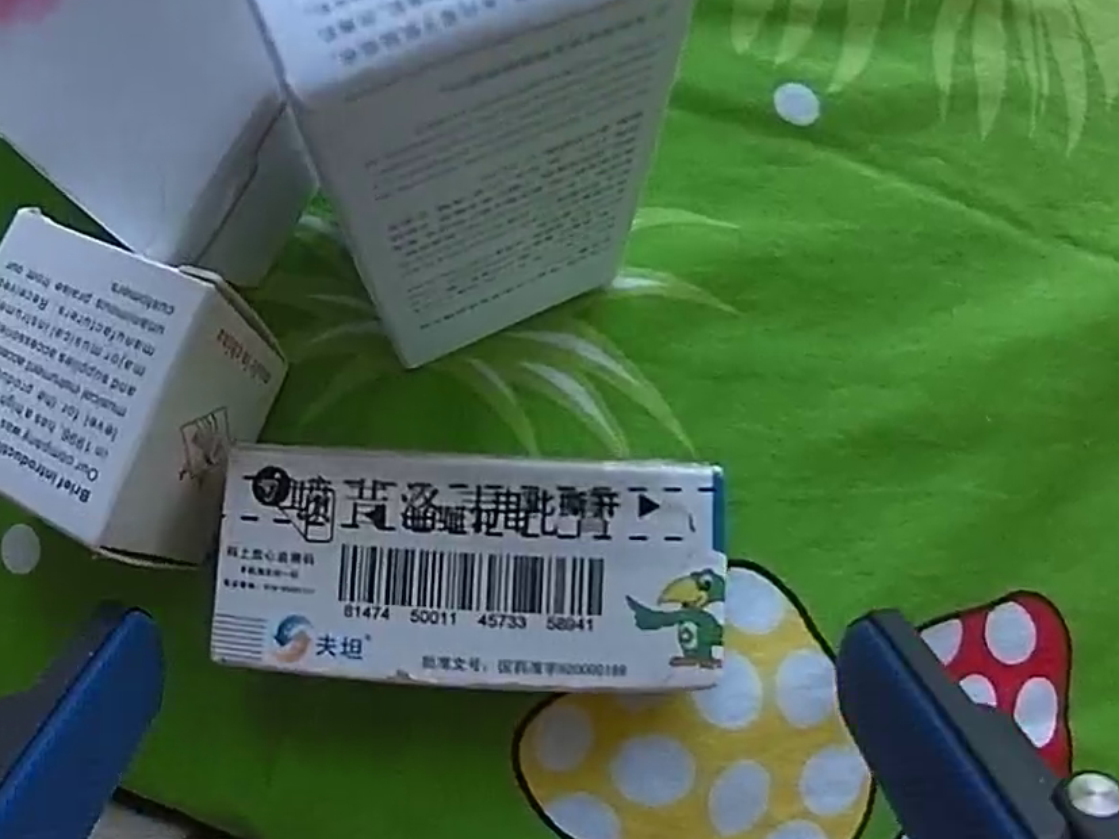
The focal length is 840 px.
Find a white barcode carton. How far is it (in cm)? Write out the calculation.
Pixel: (357, 562)
Edges: (219, 559), (724, 582)
Size in pixels = √((724 − 219)² + (582 − 559)²) = 506 px
True size ≈ 7.2 cm
Depth = focal length × true size / size in pixels = 840 × 7.2 / 506 = 12.0 cm
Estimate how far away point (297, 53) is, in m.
0.067
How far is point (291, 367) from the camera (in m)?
0.148
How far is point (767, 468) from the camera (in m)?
0.142
